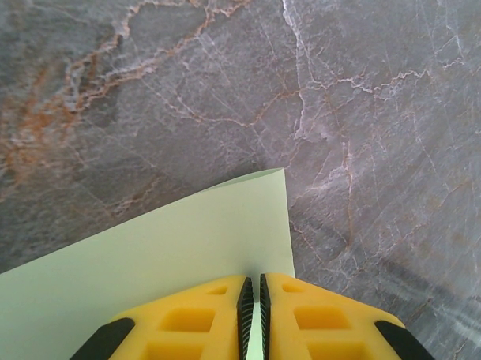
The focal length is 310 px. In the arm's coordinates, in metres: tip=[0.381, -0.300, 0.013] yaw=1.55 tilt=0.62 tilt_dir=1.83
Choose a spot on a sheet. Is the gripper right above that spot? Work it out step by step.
Sheet: pixel (158, 257)
Where the gripper would land: (252, 286)
Offset right in the image: about -0.026 m
Offset up in the image: about 0.019 m
Image right, in the arm's axes = (cos(yaw), sin(yaw)) = (cos(1.55), sin(1.55)) = (0.021, 1.000)
Image up, in the arm's axes = (-sin(yaw), cos(yaw)) = (-1.000, 0.021)
Move = offset right * image right + offset up * image up = -0.026 * (0.021, 1.000) + 0.019 * (-1.000, 0.021) = (-0.020, -0.026) m
Target = tip + move = (0.381, -0.300) + (-0.020, -0.026) = (0.361, -0.326) m
Length of the move = sqrt((-0.020)^2 + (-0.026)^2) = 0.033 m
Lined up (within 0.02 m)? 0.033 >= 0.02, so no
